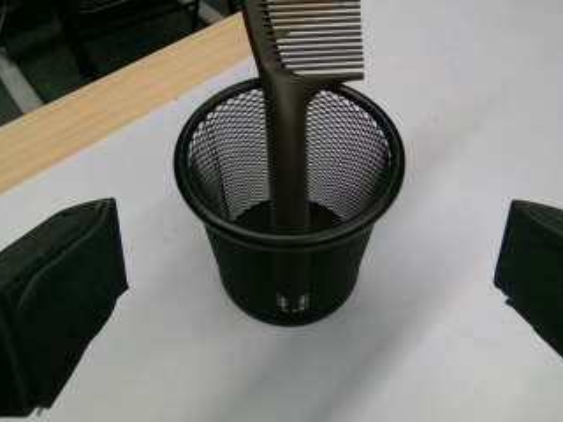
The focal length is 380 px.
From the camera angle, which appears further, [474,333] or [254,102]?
[474,333]

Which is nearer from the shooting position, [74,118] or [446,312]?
[446,312]

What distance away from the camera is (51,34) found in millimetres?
1512

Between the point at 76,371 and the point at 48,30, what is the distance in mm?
1766

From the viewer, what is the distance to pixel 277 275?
0.157 m

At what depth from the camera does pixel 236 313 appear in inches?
8.42

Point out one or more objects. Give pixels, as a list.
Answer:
- brown plastic comb (294, 115)
- black wire-mesh pen cup (329, 264)

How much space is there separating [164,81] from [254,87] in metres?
0.222

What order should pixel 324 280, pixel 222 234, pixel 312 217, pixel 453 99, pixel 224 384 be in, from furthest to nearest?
pixel 453 99 → pixel 312 217 → pixel 224 384 → pixel 324 280 → pixel 222 234

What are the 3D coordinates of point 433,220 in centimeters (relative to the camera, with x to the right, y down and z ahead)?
(9.8, 0.6, 24.5)

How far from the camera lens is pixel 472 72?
0.329 metres

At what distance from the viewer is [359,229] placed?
130 mm

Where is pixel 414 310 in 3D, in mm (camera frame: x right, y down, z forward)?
(74, 56, 213)

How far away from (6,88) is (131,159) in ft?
4.670

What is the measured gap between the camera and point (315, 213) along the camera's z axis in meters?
0.242

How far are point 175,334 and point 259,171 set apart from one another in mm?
102

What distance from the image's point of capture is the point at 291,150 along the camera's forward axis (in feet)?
0.508

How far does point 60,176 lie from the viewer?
0.271m
